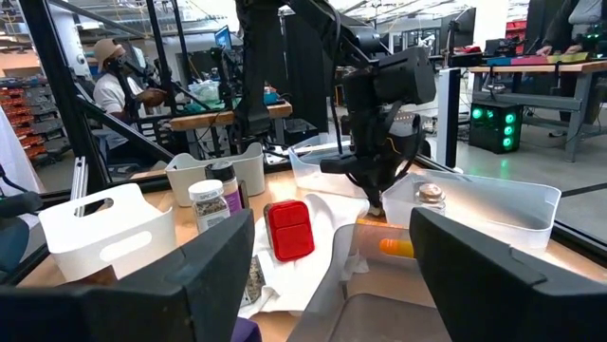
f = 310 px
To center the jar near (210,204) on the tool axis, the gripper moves 13 centimetres to the left and 13 centimetres down.
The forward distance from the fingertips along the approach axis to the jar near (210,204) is 27 centimetres.
